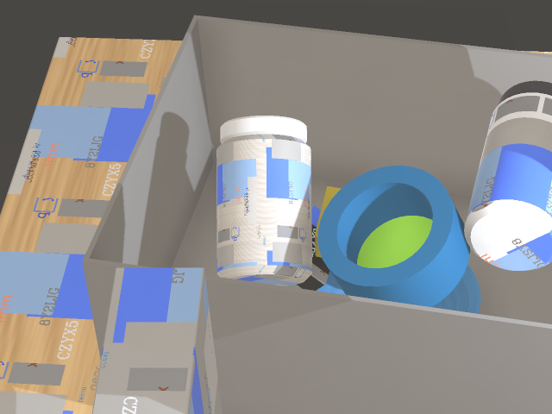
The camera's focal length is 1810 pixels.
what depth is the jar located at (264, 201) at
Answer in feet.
5 ft
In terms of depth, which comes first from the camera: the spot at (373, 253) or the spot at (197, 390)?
the spot at (197, 390)
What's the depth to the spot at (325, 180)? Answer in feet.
5 ft
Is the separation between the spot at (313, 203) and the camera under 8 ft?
yes
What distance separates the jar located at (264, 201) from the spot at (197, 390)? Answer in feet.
1 ft
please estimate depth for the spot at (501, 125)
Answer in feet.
5 ft
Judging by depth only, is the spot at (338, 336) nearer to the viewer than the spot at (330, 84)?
yes
